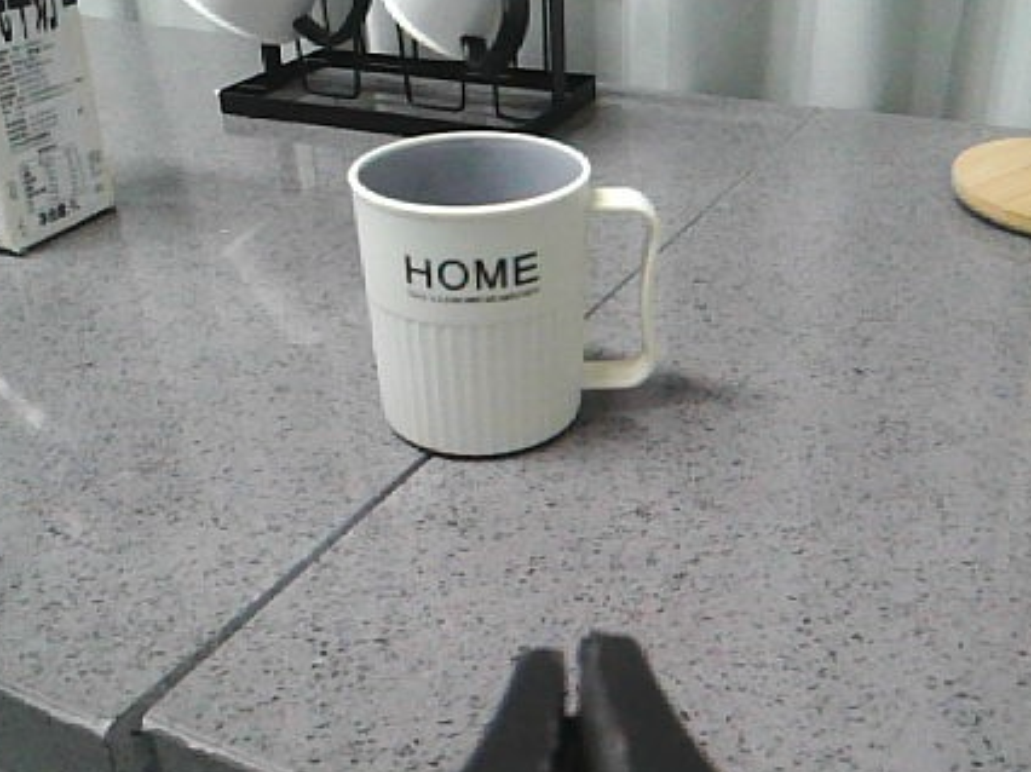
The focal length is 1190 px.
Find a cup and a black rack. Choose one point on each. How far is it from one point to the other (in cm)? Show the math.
Cup: at (473, 219), depth ≈ 37.5 cm
Black rack: at (402, 93), depth ≈ 82.1 cm
Difference in the image plane ≈ 18.0 cm
Depth difference = 82.1 - 37.5 = 44.6 cm
Total distance = sqrt(difference in the image plane^2 + depth difference^2) = sqrt(18.0^2 + 44.6^2) = 48.1 cm
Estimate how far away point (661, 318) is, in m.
0.524
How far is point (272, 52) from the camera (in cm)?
82.4
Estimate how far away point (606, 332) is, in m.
0.513
